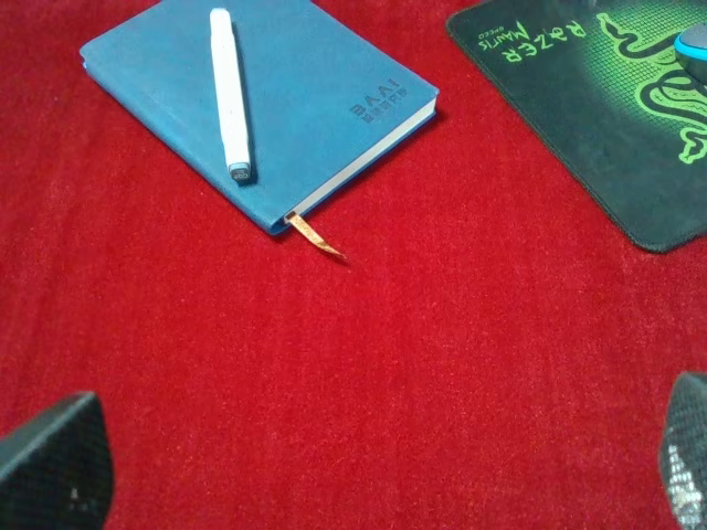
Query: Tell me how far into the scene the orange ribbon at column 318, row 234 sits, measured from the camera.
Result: 409 mm
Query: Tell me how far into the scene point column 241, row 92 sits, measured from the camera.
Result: 452 mm
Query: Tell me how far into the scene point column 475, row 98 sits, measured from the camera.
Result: 474 mm
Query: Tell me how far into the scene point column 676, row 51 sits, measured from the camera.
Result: 485 mm
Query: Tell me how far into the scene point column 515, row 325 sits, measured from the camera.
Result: 379 mm
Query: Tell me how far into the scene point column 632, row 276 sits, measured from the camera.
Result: 399 mm
